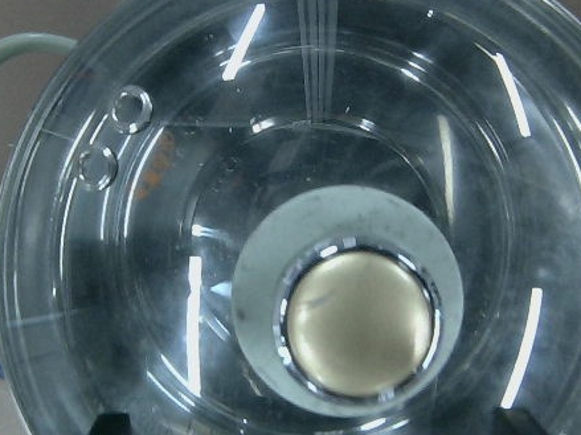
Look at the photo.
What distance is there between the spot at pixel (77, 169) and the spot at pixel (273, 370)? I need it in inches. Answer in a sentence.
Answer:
As the crow flies, the spot at pixel (77, 169) to the spot at pixel (273, 370) is 4.1 inches.
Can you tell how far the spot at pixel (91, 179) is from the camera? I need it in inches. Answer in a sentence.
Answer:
The picture puts the spot at pixel (91, 179) at a depth of 8.8 inches.
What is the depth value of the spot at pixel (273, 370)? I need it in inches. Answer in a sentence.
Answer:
Relative to the camera, the spot at pixel (273, 370) sits at a depth of 7.1 inches.
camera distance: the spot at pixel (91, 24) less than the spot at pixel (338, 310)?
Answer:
Nope
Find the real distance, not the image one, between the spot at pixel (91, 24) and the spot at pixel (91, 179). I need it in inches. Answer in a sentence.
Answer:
The distance separating the spot at pixel (91, 24) and the spot at pixel (91, 179) is roughly 6.0 inches.
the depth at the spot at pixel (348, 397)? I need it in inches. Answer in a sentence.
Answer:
The range from the camera to the spot at pixel (348, 397) is 6.4 inches.
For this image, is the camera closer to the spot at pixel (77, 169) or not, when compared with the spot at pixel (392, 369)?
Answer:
Nope
